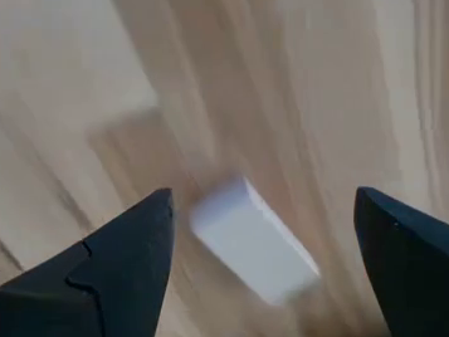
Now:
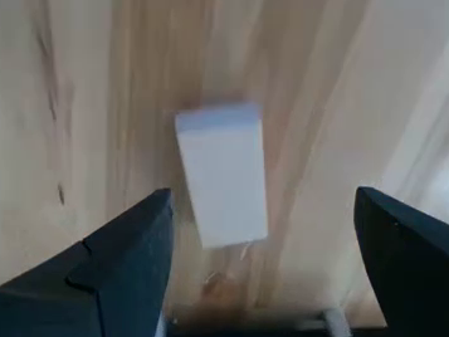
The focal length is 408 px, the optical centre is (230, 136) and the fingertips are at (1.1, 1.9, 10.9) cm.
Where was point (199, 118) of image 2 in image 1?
[207, 208]
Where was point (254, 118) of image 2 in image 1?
[250, 189]
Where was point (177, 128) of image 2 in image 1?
[193, 224]
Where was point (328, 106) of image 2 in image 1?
[311, 149]
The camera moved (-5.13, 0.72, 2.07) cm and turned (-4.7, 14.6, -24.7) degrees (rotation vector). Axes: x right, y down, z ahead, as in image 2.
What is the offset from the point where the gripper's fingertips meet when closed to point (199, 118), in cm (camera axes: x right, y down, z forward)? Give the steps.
Same point in image 1: (207, 208)
Lens distortion: small
With the camera's turn undone = (207, 208) rotated by (4.7, -14.6, 24.7) degrees = (80, 138)
Disparity in x = 80 - 199 = -119 px
Pixels from centre = 80 - 230 = -150 px
Depth = (focal length * move right - pixels from centre * move ahead) / disparity = (408 * (-5.13) - (-150) * 2.07) / (-119) = (-2093.04 - (-310.5)) / (-119) = -1782.54 / (-119) = 15.0 cm
Right of the camera = (x - centre x) * depth / focal length = (199 - 230) * 15.0 / 408 = -1.1 cm
Down from the camera = (y - centre y) * depth / focal length = (118 - 136) * 15.0 / 408 = -0.7 cm
From the fingertips = (right, down, depth) - fingertips = (-1.1, -0.7, 15.0) - (1.1, 1.9, 10.9) = (-2.2, -2.6, 4.1) cm
Between the fingers? no
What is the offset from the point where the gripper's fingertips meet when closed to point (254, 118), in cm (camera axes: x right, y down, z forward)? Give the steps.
Same point in image 1: (250, 189)
Lens distortion: small
With the camera's turn undone = (250, 189) rotated by (4.7, -14.6, 24.7) degrees = (131, 138)
Disparity in x = 131 - 254 = -123 px
Pixels from centre = 131 - 230 = -99 px
Depth = (focal length * move right - pixels from centre * move ahead) / disparity = (408 * (-5.13) - (-99) * 2.07) / (-123) = (-2093.04 - (-204.93)) / (-123) = -1888.11 / (-123) = 15.4 cm
Right of the camera = (x - centre x) * depth / focal length = (254 - 230) * 15.4 / 408 = 0.9 cm
Down from the camera = (y - centre y) * depth / focal length = (118 - 136) * 15.4 / 408 = -0.7 cm
From the fingertips = (right, down, depth) - fingertips = (0.9, -0.7, 15.4) - (1.1, 1.9, 10.9) = (-0.2, -2.6, 4.5) cm
Between the fingers? no
